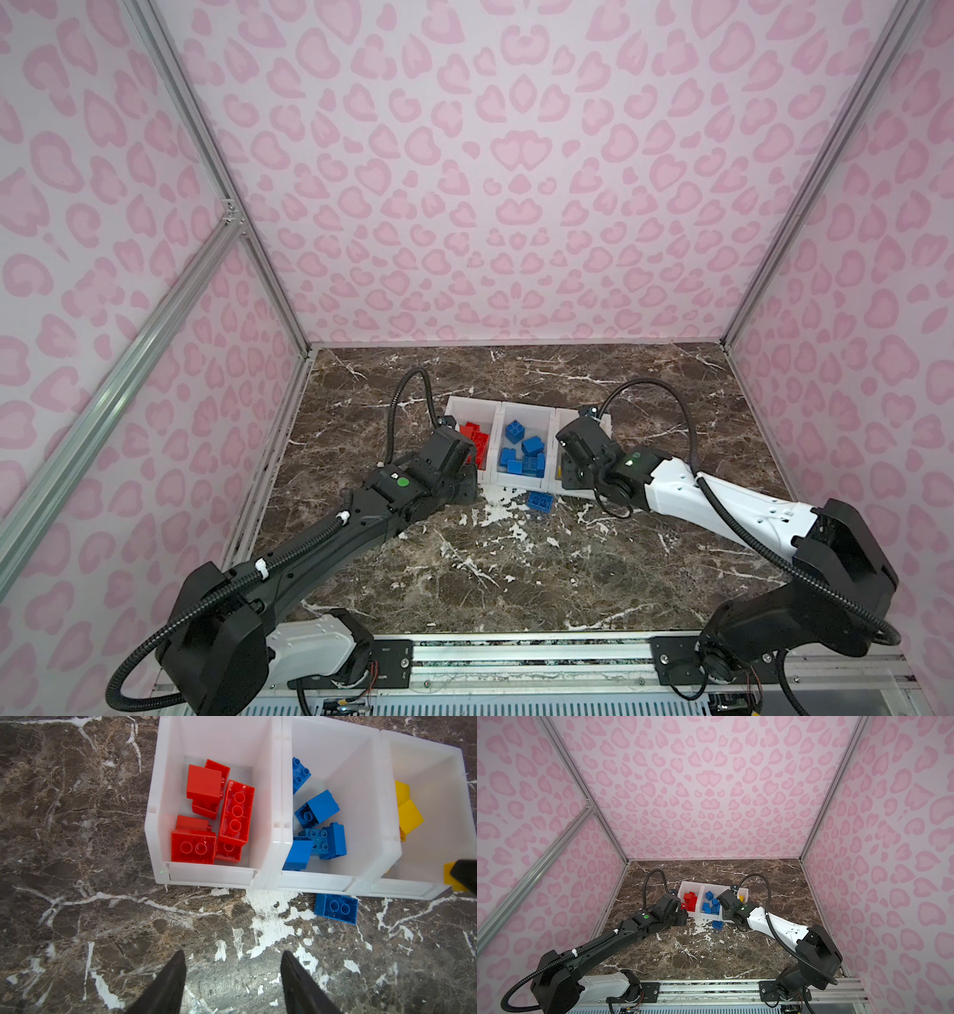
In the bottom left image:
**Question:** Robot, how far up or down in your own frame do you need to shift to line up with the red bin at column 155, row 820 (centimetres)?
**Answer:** up by 6 cm

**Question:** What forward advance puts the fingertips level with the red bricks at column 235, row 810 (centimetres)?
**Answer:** 14 cm

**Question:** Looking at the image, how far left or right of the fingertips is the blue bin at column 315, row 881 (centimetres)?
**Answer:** right by 10 cm

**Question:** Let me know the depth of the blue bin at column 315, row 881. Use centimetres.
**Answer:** 19 cm

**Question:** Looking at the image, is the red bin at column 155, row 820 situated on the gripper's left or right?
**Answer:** left

